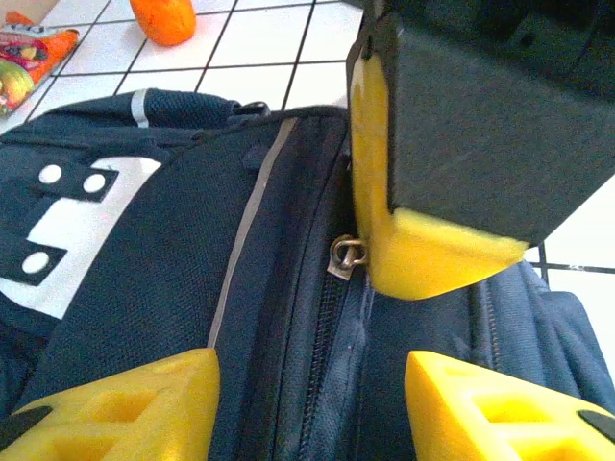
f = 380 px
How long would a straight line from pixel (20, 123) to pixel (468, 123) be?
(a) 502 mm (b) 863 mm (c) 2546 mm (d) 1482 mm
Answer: (a)
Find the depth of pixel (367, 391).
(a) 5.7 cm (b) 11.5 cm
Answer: (b)
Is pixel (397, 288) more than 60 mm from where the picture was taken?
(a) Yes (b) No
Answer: (a)
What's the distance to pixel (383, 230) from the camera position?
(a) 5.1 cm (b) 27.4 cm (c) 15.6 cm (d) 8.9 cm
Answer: (d)
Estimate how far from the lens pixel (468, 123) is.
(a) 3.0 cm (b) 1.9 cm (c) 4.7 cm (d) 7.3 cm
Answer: (d)
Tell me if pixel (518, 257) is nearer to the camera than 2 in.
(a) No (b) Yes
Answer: (a)
